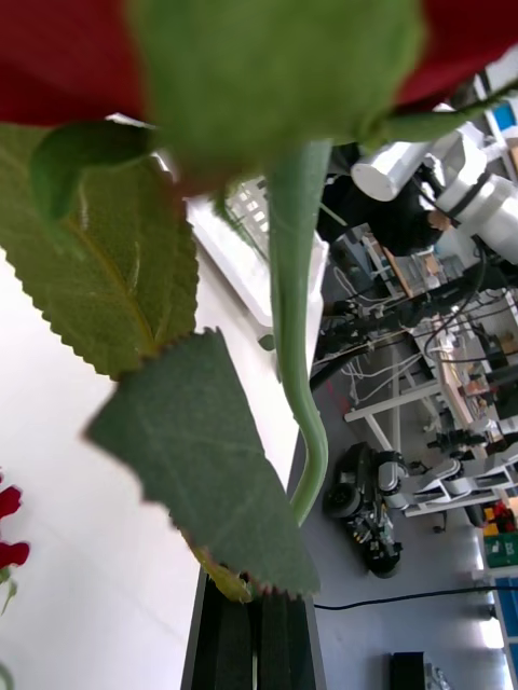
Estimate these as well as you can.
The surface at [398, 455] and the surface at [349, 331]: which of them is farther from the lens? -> The surface at [398, 455]
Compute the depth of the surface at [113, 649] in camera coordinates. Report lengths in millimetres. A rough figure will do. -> Approx. 326 mm
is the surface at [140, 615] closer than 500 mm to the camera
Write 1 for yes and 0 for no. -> 1
